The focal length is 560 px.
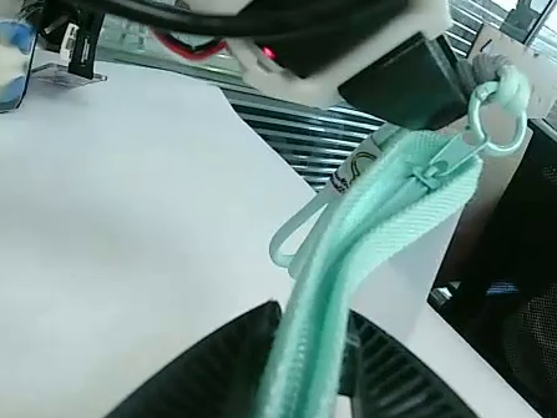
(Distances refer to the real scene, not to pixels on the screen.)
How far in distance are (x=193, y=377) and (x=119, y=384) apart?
0.219 metres

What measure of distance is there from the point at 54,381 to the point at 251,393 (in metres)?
0.216

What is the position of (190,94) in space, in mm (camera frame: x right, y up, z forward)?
(-102, 132, 668)

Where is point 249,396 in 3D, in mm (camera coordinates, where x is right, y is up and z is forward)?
(-6, -36, 108)

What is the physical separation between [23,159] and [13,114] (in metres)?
0.063

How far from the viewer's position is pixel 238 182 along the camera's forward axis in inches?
21.23

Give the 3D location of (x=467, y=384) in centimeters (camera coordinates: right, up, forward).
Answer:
(15.0, -13.9, 43.0)

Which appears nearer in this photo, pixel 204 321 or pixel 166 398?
pixel 166 398

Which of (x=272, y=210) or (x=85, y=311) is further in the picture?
(x=272, y=210)

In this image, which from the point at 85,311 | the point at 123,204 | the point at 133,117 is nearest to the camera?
the point at 85,311

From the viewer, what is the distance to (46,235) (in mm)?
373

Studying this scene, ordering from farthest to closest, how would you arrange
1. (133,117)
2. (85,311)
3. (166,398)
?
(133,117)
(85,311)
(166,398)

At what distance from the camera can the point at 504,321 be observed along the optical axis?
754 mm

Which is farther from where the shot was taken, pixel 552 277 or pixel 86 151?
pixel 552 277

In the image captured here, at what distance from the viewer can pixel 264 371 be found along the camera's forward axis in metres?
0.116

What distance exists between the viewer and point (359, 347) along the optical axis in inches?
4.51

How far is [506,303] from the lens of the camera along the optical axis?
0.749 meters

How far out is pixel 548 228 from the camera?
0.675 metres

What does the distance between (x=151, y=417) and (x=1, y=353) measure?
0.232 meters

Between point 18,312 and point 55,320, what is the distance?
0.062 ft

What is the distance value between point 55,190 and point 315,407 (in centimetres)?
34.9

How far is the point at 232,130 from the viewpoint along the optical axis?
637 mm

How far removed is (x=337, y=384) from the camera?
0.112 meters
